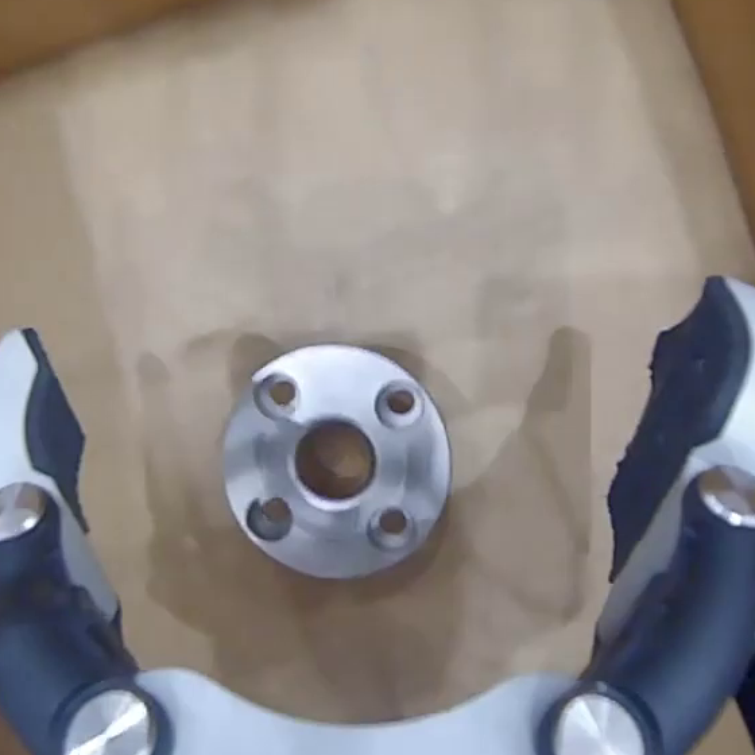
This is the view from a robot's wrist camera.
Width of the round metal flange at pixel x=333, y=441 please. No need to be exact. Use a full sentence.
The span of the round metal flange at pixel x=333, y=441 from edge to edge is 5 cm.
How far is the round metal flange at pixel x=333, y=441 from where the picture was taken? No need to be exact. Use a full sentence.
The camera's distance to the round metal flange at pixel x=333, y=441 comes out to 17 cm.
